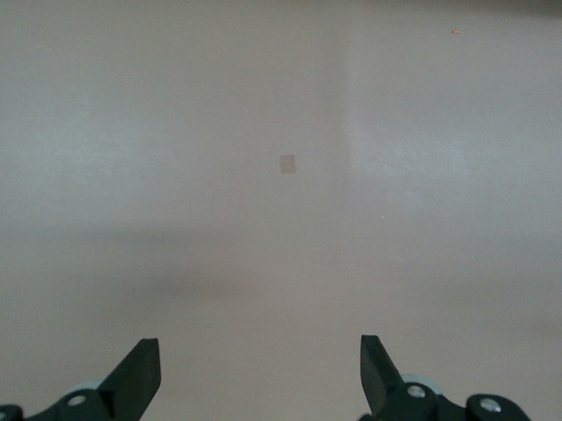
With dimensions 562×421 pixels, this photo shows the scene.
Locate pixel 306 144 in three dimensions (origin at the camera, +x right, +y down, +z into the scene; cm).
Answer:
(3.6, -11.3, 54.7)

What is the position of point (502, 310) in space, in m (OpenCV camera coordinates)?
(0.370, 0.164, 0.570)

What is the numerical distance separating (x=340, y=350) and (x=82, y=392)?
529 mm

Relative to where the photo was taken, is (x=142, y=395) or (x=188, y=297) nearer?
(x=142, y=395)

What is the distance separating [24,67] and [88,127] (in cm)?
13.5

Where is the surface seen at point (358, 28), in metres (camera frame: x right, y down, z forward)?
(0.118, -0.292, 0.531)

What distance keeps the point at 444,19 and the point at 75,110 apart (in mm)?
606

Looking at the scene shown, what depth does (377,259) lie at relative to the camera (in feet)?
1.85

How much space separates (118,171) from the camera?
1.814ft

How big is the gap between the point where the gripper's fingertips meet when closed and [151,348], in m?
0.05

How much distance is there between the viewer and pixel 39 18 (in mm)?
532

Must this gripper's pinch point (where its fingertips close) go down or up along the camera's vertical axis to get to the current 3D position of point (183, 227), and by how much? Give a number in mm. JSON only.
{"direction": "up", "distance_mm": 40}

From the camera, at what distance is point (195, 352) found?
22.83 inches

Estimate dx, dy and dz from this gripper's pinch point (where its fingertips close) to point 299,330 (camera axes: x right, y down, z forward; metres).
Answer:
(0.038, 0.134, 0.411)

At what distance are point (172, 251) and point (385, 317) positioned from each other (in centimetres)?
37.5

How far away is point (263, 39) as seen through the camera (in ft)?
1.75

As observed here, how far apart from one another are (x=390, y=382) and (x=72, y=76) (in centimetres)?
63.1

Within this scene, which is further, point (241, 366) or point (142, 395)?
point (241, 366)

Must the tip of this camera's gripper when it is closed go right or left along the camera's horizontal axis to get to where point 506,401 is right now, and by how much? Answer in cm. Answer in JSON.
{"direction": "right", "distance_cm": 7.3}

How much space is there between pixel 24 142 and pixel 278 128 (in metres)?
0.41

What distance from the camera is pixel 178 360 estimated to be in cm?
58.1

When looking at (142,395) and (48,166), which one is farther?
(48,166)

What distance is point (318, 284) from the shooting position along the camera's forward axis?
1.864 ft

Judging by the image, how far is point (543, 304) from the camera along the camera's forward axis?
1.866 feet

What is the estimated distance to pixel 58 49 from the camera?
1.759 ft
